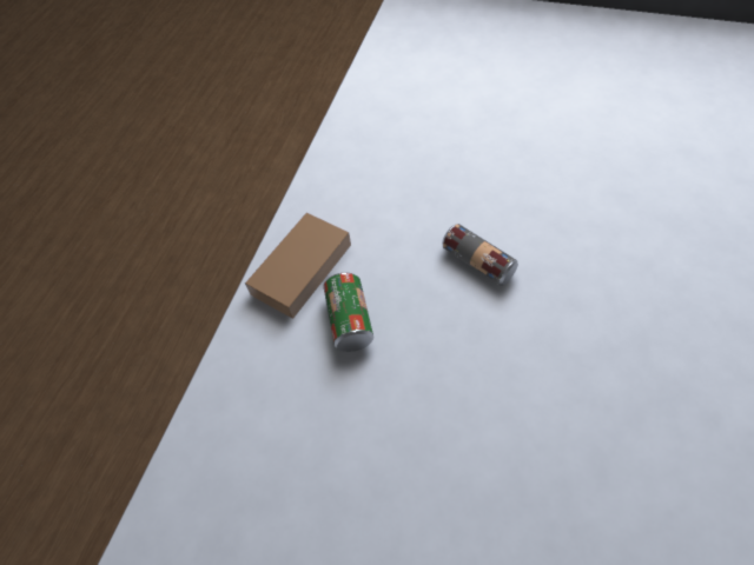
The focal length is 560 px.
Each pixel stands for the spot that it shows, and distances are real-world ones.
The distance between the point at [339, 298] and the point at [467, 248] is 243 millimeters.
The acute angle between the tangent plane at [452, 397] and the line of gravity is 90°.
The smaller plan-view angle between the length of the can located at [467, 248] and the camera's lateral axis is 42°.
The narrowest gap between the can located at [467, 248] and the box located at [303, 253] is 170 millimeters.
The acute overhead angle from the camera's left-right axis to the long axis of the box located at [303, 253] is 58°.
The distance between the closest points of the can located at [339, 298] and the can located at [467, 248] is 165 millimeters.
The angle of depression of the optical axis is 57°.
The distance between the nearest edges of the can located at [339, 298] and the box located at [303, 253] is 25 millimeters.
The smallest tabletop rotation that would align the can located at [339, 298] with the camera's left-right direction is 78°.
